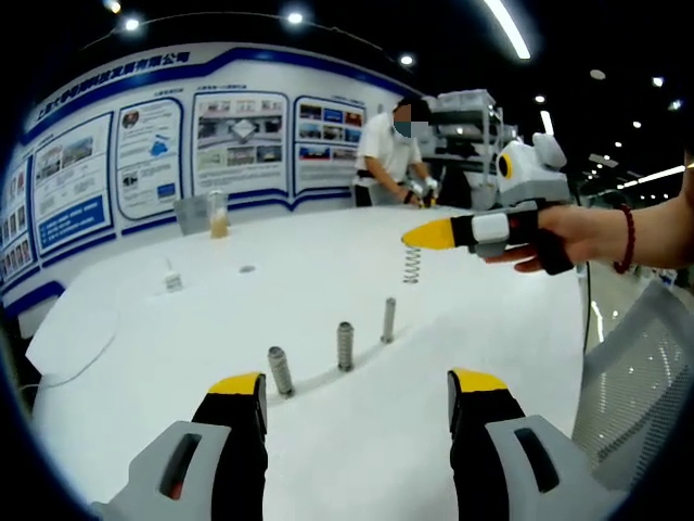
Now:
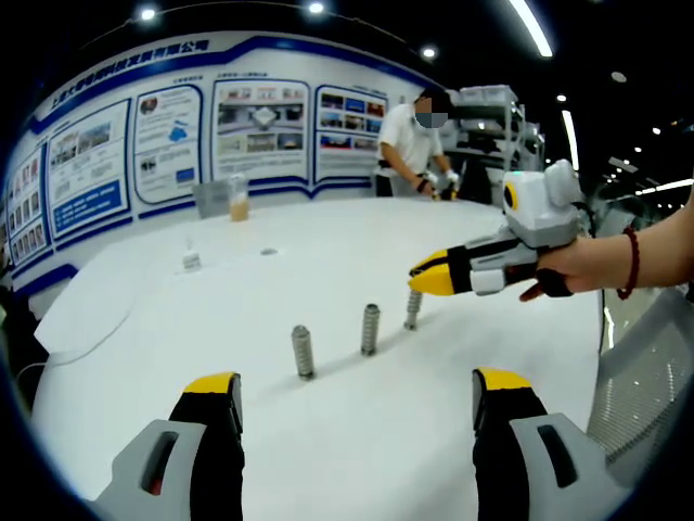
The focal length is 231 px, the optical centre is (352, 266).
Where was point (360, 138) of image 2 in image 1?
[339, 148]
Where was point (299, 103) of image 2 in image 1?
[278, 115]
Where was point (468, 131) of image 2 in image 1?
[447, 137]
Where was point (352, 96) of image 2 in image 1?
[331, 106]
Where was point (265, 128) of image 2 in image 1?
[244, 141]
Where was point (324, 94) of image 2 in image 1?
[303, 105]
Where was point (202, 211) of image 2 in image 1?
[183, 226]
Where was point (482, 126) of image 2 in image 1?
[460, 131]
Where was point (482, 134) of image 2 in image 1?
[460, 139]
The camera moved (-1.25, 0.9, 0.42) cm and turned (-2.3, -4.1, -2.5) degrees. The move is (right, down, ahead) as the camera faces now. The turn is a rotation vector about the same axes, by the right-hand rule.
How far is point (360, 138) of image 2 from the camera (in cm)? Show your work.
In image 1: (339, 148)
Lens distortion: too large to triangulate
Estimated depth ~ 232.0 cm
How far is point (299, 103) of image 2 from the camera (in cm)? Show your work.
In image 1: (278, 115)
Lens distortion: too large to triangulate
Estimated depth ~ 180.0 cm
